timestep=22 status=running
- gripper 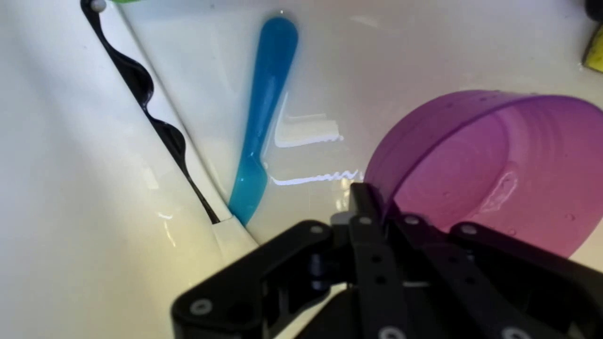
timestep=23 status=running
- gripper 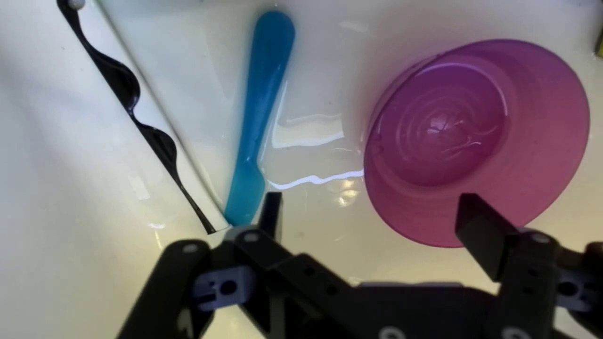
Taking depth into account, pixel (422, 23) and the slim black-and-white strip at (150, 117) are 16.8 centimeters apart.
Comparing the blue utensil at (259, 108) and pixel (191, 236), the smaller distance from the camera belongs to the blue utensil at (259, 108).
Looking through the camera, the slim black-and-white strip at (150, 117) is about 20.8 centimeters away.
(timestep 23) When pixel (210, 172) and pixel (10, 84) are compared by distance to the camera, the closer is pixel (10, 84).
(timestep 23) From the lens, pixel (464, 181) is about 24.2 centimeters away.
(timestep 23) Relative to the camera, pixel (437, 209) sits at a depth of 25.1 centimeters.
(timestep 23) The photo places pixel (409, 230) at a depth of 25.7 centimeters.
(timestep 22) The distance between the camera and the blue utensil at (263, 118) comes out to 23.1 centimeters.
